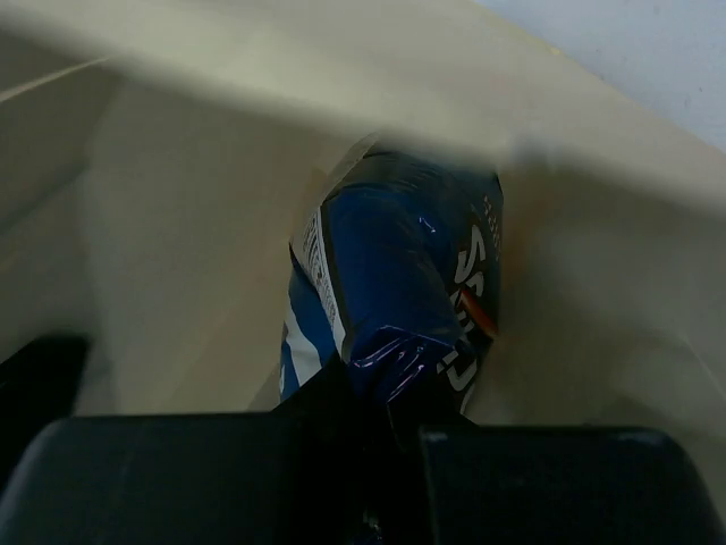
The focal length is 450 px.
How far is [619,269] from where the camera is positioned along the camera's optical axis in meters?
0.24

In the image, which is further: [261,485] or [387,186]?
[387,186]

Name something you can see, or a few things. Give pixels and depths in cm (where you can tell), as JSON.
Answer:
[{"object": "blue-and-white bag", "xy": [391, 274], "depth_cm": 10.1}, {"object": "paper bag", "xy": [171, 239]}]

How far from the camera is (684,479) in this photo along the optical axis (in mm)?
31

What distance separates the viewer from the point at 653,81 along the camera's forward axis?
22.0 centimetres

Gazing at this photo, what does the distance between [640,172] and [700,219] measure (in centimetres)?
3.7

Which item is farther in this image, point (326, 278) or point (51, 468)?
point (326, 278)

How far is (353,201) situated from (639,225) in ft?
0.60

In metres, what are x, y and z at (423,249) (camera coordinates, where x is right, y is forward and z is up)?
(0.013, 0.116, 0.008)

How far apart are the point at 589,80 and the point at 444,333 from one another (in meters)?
0.21

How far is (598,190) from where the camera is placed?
243 mm

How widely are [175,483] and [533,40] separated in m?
0.29

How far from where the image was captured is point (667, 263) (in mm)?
224

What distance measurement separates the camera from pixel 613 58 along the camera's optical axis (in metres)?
0.23

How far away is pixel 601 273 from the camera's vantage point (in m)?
0.25

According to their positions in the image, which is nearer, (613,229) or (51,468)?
(51,468)

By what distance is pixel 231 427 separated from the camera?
34mm

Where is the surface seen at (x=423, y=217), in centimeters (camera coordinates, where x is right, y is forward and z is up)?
(1.4, 12.2, 1.7)
